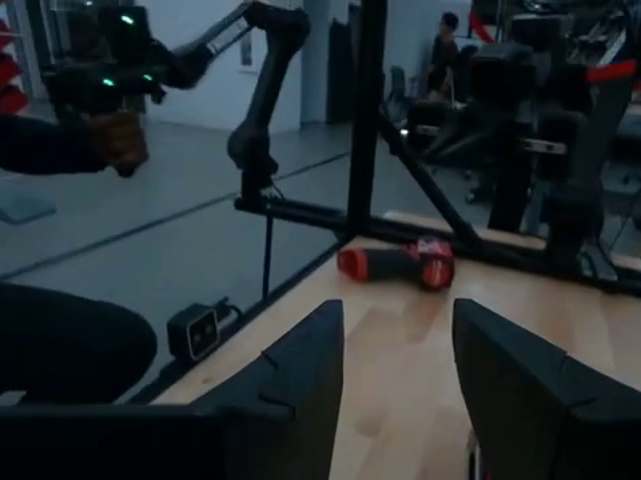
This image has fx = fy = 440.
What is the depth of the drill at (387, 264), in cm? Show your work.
Real span: about 17.8 cm
Opposite edges: (337, 264), (454, 264)
Span in the image = 454 - 337 = 117 px
Depth = focal length * real span / span in the image = 440 * 17.8 / 117 = 66.9 cm
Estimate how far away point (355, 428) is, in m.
0.392
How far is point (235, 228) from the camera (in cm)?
293.1
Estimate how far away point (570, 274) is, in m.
0.702
